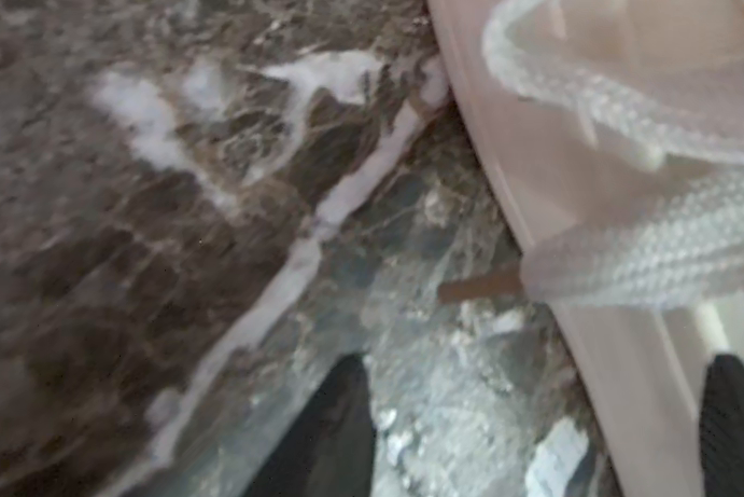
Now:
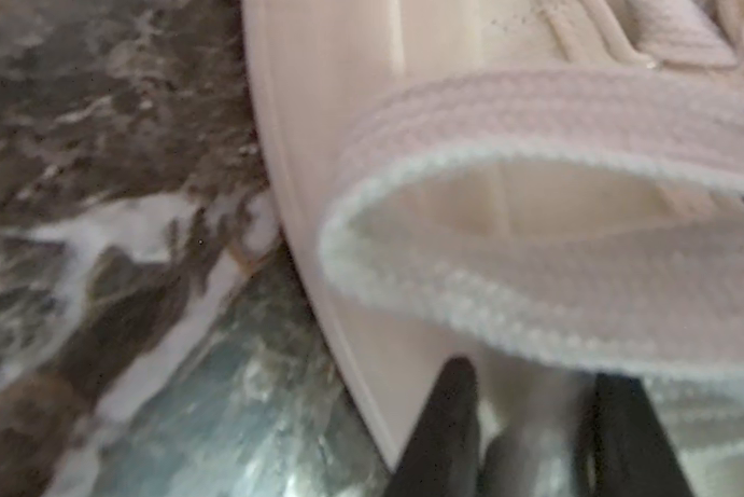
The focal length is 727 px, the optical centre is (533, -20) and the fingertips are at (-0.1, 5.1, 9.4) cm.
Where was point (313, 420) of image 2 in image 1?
[481, 249]
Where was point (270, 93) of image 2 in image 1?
out of view
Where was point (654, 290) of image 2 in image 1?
out of view
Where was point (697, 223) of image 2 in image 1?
out of view
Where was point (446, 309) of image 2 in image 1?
[587, 102]
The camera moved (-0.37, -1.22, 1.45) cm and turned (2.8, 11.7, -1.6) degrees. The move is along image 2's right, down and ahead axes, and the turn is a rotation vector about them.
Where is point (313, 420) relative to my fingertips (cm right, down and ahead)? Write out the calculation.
Match in image 1: (481, 249)
Lens distortion: small
Corrected for the turn = (481, 249) rotated by (-2.8, -11.7, 1.6) degrees = (316, 298)
Disparity in y = 298 − 420 = -122 px
Pixels from centre = 298 − (-20) = 318 px
Depth = (focal length × move down − pixels from centre × move ahead) ÷ disparity = (727 × (-1.22) − 318 × 1.45) ÷ (-122) = (-886.94 − 461.1) ÷ (-122) = -1348.04 ÷ (-122) = 11.0 cm
Right of the camera ≈ -3.3 cm
Down from the camera ≈ 6.2 cm
From the fingertips = (right, down, depth) − fingertips = (-3.3, 6.2, 11.0) − (-0.1, 5.1, 9.4) = (-3.2, 1.1, 1.6) cm
Between the fingers? no
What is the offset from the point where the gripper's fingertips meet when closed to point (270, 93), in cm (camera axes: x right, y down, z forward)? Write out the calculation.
Match in image 1: out of view, so can't triangulate
Estimated depth ≈ 11.0 cm
Right of the camera = (x − centre x) × depth ÷ focal length = (270 − 533) × 11.0 ÷ 727 = -4.0 cm
Down from the camera = (y − centre y) × depth ÷ focal length = (93 − (-20)) × 11.0 ÷ 727 = 1.7 cm
From the fingertips = (right, down, depth) − fingertips = (-4.0, 1.7, 11.0) − (-0.1, 5.1, 9.4) = (-3.9, -3.4, 1.6) cm
Between the fingers? no
